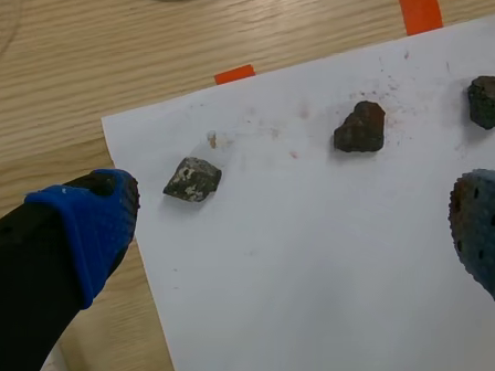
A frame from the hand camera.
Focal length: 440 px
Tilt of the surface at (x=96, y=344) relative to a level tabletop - 0 degrees
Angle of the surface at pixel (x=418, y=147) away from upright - 90 degrees
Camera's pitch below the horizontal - 85 degrees
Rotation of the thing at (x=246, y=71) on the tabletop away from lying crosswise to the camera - 19 degrees
